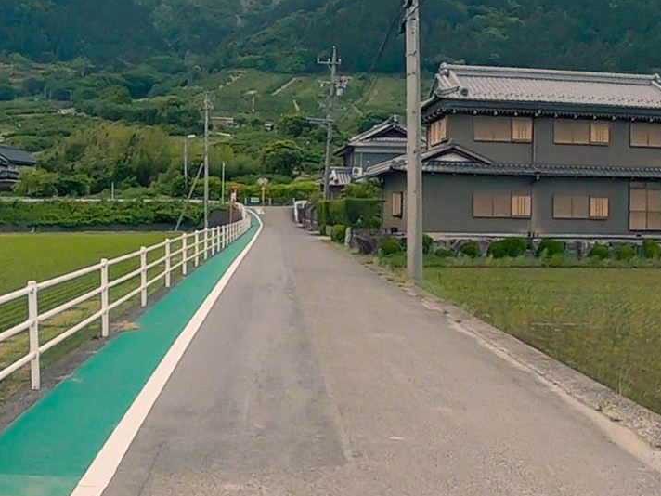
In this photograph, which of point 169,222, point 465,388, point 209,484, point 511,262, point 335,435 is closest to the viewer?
point 209,484

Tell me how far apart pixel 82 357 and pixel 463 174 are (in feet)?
70.1

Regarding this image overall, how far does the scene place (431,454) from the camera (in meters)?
5.62

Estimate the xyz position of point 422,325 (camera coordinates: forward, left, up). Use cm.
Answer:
(1200, -117, -99)

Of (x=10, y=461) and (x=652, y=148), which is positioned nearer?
(x=10, y=461)

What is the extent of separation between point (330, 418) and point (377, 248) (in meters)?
21.5

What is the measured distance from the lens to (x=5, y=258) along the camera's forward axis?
29.6m

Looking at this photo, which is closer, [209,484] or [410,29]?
[209,484]

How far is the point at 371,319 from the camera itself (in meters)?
12.4

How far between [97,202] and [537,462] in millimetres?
57284

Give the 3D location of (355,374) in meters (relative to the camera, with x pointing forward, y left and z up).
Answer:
(8.31, -0.22, -1.12)

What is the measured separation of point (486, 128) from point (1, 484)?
1034 inches

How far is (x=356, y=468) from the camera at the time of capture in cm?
528

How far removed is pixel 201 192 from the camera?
67901 mm

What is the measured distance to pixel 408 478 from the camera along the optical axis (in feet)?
16.7

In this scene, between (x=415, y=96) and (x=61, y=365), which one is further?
(x=415, y=96)

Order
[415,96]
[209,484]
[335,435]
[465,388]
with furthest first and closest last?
[415,96] → [465,388] → [335,435] → [209,484]

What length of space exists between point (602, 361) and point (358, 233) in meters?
21.0

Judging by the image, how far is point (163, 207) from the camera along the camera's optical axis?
59.0m

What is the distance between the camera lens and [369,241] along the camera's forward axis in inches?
1140

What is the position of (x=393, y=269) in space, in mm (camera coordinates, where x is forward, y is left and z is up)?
(21848, -1446, -506)

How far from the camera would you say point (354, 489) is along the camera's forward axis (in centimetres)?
488

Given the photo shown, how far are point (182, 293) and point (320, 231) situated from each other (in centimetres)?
3063
